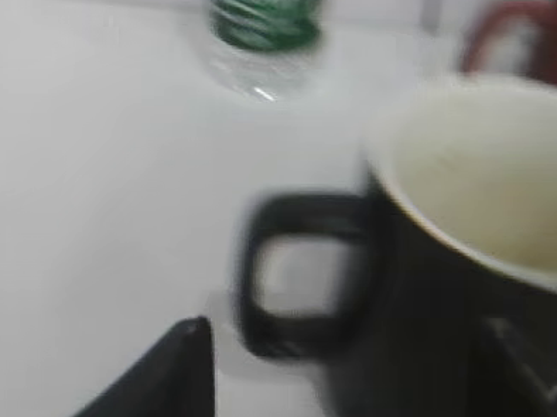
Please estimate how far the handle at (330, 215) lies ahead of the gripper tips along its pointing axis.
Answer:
6.1 cm
